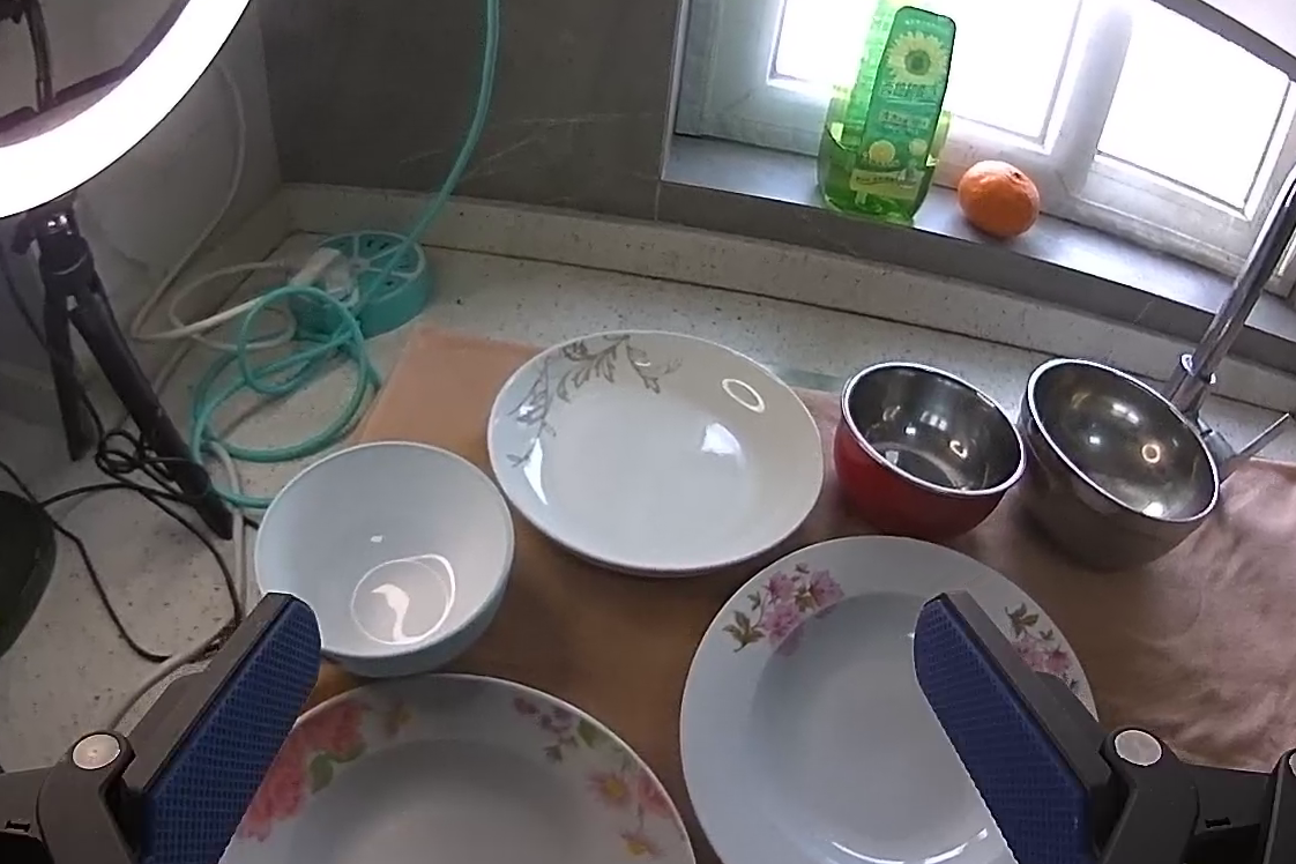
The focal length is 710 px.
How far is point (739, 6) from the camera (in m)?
0.563
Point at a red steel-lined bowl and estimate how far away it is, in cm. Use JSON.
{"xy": [929, 449], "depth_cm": 39.6}
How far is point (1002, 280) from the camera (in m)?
0.561
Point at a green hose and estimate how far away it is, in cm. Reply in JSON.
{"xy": [288, 363], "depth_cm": 44.7}
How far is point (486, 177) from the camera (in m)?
0.584
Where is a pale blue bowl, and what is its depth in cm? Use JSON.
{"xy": [386, 553], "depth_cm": 30.5}
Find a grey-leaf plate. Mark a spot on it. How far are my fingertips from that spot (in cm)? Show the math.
Where the fingertips would meet: at (618, 576), depth ≈ 13.1 cm
Grey-leaf plate: at (652, 467), depth ≈ 39.6 cm
Forward = object depth − fingertip depth = 39.6 − 13.1 = 26.5 cm
Right of the fingertips ≈ 1.8 cm
Down from the fingertips ≈ 0.7 cm
Total distance = √(forward² + right² + down²) = √(26.5² + 1.8² + 0.7²) = 26.6 cm
